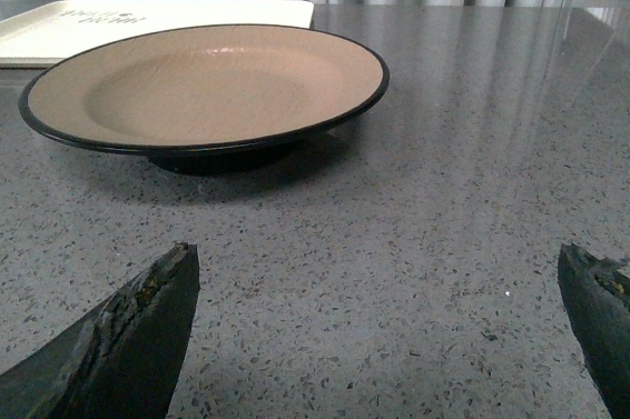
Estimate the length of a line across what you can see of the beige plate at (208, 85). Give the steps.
Actual size ≈ 19.6 cm
Edge pixels: (20, 111), (385, 90)
Size in the image = sqrt((385 - 20)^2 + (111 - 90)^2) = 366 px
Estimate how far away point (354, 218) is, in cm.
23.2
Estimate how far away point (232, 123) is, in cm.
29.5
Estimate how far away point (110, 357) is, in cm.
6.8
